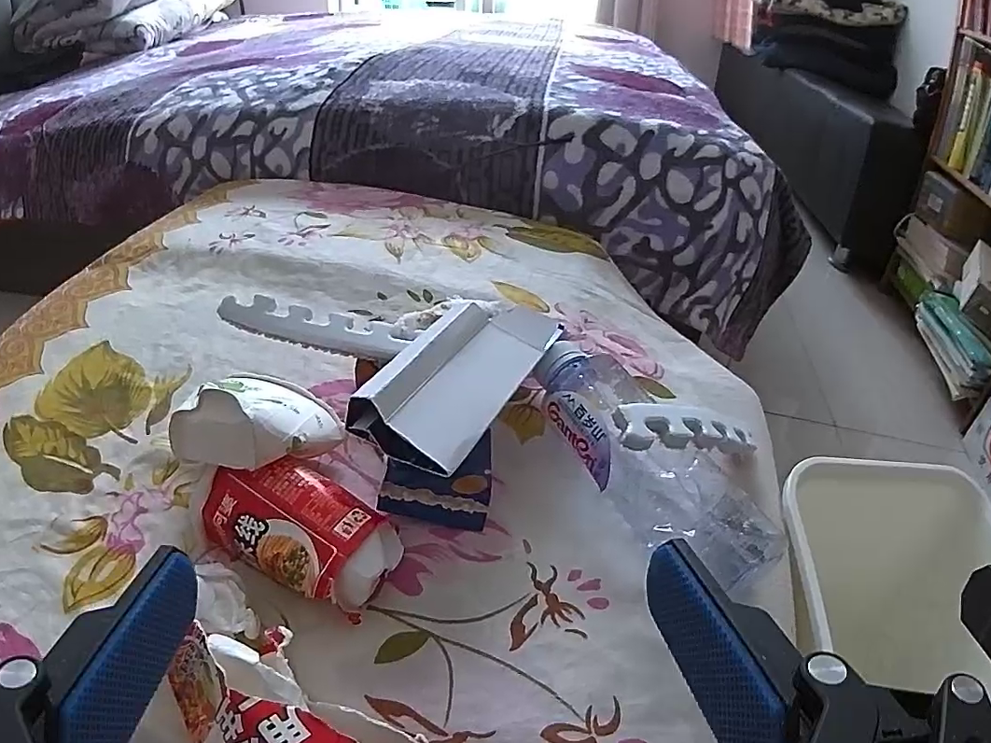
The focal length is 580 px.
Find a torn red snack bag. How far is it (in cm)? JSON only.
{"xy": [281, 515], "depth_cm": 25.2}
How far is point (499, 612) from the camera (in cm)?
25.5
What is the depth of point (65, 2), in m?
1.166
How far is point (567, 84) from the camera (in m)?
0.688
